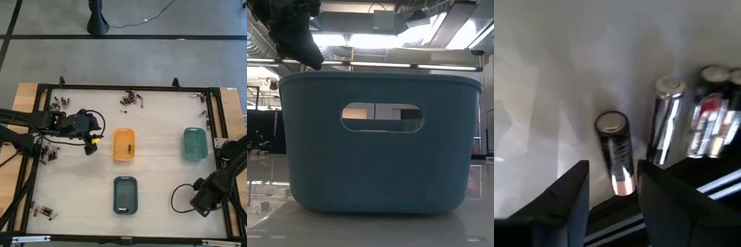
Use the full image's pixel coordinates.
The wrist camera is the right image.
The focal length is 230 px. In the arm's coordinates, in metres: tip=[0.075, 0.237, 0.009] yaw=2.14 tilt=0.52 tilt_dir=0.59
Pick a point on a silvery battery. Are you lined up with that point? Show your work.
Silvery battery: pixel (666, 119)
Where the gripper would land: (615, 163)
Offset right in the image ≈ 0.019 m
Offset up in the image ≈ 0.026 m
Image right, in the arm's axes = (cos(yaw), sin(yaw)) = (cos(2.14), sin(2.14)) = (-0.539, 0.842)
Image up, in the arm's axes = (-sin(yaw), cos(yaw)) = (-0.842, -0.539)
Move = offset right * image right + offset up * image up = 0.019 * (-0.539, 0.842) + 0.026 * (-0.842, -0.539) = (-0.032, 0.002) m
New position = tip + move = (0.075, 0.237) + (-0.032, 0.002) = (0.043, 0.239) m
Distance to move = sqrt((-0.032)^2 + 0.002^2) = 0.032 m
Lined up (within 0.02 m)? 0.032 >= 0.02, so no
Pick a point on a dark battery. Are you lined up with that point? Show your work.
Dark battery: pixel (614, 147)
Where the gripper would land: (615, 163)
Offset right in the image ≈ -0.001 m
Offset up in the image ≈ 0.011 m
Image right, in the arm's axes = (cos(yaw), sin(yaw)) = (cos(2.14), sin(2.14)) = (-0.539, 0.842)
Image up, in the arm's axes = (-sin(yaw), cos(yaw)) = (-0.842, -0.539)
Move = offset right * image right + offset up * image up = -0.001 * (-0.539, 0.842) + 0.011 * (-0.842, -0.539) = (-0.009, -0.007) m
New position = tip + move = (0.075, 0.237) + (-0.009, -0.007) = (0.066, 0.230) m
Distance to move = sqrt((-0.009)^2 + (-0.007)^2) = 0.011 m
Lined up (within 0.02 m)? 0.011 < 0.02, so yes
